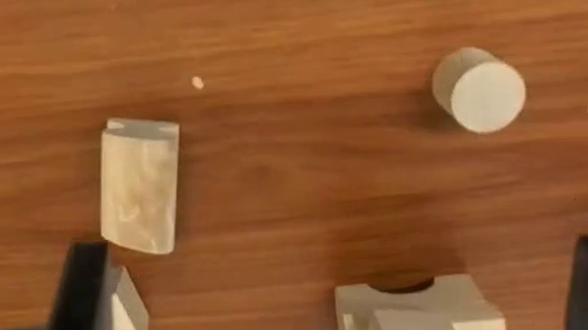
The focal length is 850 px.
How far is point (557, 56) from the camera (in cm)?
36.0
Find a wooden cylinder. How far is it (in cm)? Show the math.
Pixel: (476, 83)
Opposite edges: (438, 64), (517, 116)
Apparent size = √((517 − 438)² + (116 − 64)²) = 95 px
Physical size ≈ 3.8 cm
Distance = focal length × physical size / apparent size = 850 × 3.8 / 95 = 34.0 cm
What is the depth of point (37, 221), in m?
0.394
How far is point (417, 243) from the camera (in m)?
0.391
